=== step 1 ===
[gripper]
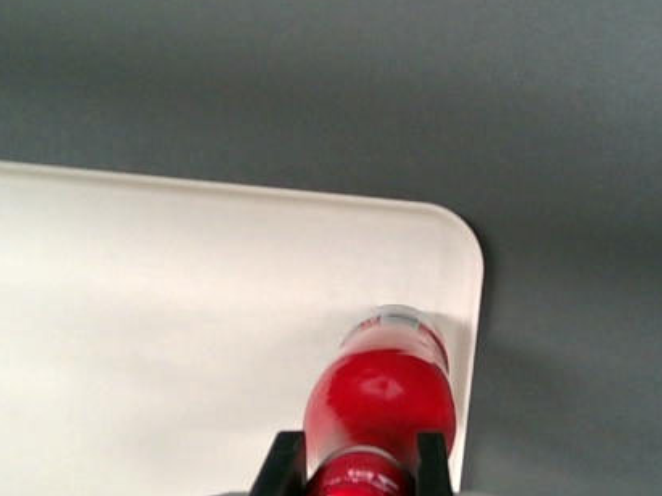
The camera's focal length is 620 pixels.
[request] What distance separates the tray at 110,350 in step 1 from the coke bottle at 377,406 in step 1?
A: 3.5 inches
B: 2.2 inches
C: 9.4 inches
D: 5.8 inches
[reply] C
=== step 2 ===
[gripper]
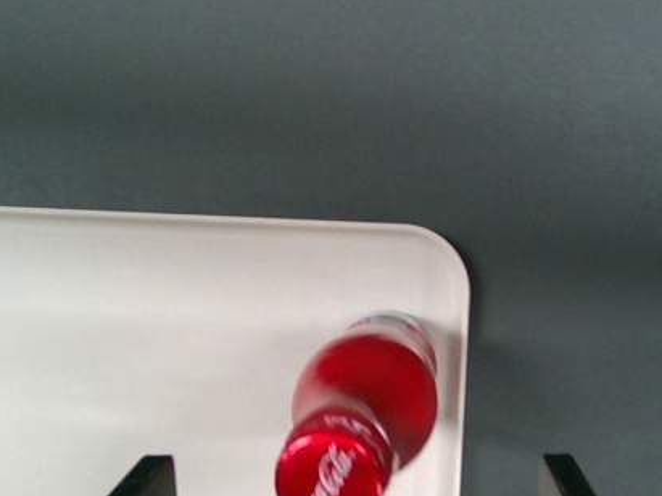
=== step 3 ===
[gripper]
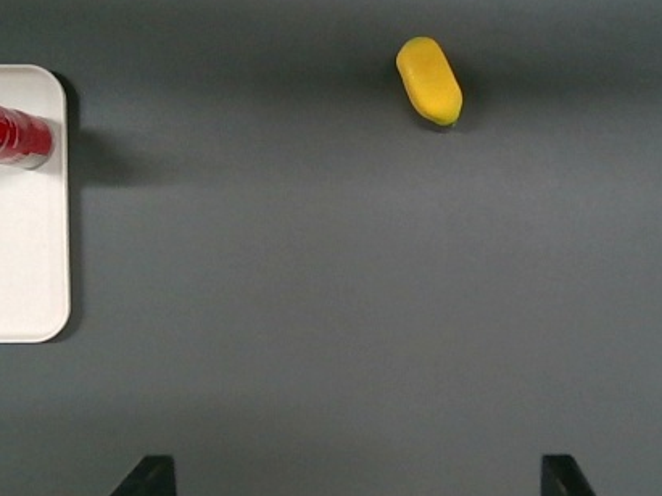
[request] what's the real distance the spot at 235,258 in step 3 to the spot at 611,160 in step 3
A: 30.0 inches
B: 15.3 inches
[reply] B
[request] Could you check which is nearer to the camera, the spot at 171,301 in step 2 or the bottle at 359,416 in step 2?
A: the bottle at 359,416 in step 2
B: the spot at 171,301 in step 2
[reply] A
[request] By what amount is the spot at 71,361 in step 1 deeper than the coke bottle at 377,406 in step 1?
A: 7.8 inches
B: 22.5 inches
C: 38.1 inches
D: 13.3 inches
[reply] A
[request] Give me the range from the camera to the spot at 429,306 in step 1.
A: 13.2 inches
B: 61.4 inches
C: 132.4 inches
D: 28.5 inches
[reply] A
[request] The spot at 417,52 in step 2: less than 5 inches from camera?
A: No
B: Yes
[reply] A
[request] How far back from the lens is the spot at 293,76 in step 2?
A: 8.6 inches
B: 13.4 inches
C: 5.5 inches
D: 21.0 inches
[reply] B
